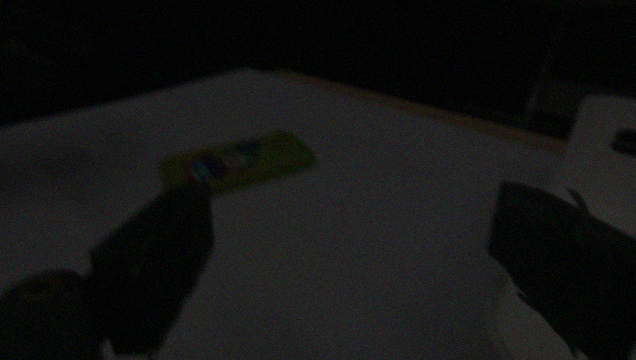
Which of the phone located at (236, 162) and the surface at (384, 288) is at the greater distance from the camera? For the phone located at (236, 162) versus the surface at (384, 288), the deeper object is the phone located at (236, 162).
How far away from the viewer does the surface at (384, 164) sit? Relative to the camera, the surface at (384, 164) sits at a depth of 354 millimetres.
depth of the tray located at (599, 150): Relative to the camera, the tray located at (599, 150) sits at a depth of 272 millimetres.
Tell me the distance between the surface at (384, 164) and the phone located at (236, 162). From the surface at (384, 164) to the phone located at (236, 162) it is 157 millimetres.
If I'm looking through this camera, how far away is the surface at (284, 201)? The distance between the camera and the surface at (284, 201) comes out to 298 millimetres.
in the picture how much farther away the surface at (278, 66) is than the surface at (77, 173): Relative to the camera, the surface at (278, 66) is deeper than the surface at (77, 173) by 1300 millimetres.
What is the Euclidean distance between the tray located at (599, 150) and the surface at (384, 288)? The Euclidean distance from the tray located at (599, 150) to the surface at (384, 288) measures 222 millimetres.
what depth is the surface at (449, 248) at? The distance from the camera to the surface at (449, 248) is 248 millimetres.
